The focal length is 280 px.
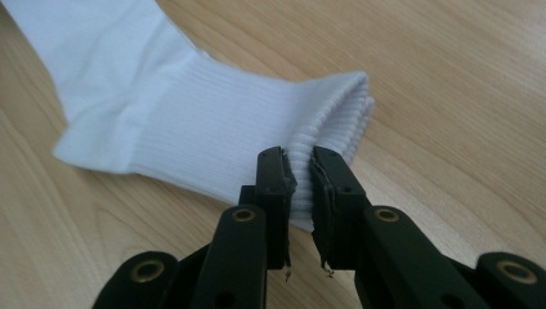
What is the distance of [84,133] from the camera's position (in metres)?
0.16

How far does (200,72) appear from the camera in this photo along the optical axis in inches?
6.59

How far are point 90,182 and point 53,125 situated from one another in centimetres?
5.3

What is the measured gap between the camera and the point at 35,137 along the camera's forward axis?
0.17 m

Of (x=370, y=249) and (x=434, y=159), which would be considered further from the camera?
(x=434, y=159)

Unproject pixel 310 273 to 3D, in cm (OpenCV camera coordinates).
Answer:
(1.7, 5.2, 12.3)

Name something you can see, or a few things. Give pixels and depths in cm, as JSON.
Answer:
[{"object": "sock", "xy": [213, 121], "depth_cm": 14.8}, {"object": "desk", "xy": [451, 97], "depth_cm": 14.4}]

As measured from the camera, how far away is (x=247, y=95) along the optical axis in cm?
15.8

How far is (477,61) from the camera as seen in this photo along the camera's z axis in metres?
0.15

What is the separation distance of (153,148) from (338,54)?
0.12m

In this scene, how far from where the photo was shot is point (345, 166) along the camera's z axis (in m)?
0.09

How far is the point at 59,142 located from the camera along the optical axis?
16.3cm

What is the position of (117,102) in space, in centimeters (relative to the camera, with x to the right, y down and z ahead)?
(-9.2, -3.2, 16.7)

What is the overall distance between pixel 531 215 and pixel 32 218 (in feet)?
0.80

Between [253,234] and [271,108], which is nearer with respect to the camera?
[253,234]

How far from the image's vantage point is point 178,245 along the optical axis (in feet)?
0.45

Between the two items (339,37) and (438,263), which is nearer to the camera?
(438,263)

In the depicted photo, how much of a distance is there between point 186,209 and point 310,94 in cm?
8.6
